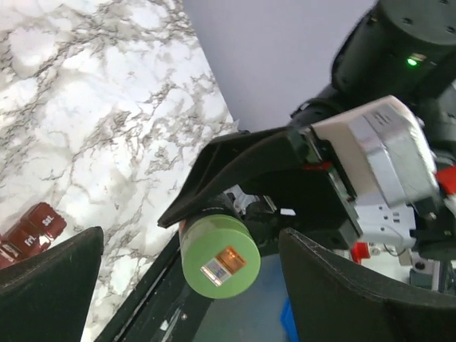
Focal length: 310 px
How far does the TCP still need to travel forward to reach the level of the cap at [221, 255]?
13 mm
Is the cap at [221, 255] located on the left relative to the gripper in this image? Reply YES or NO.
NO
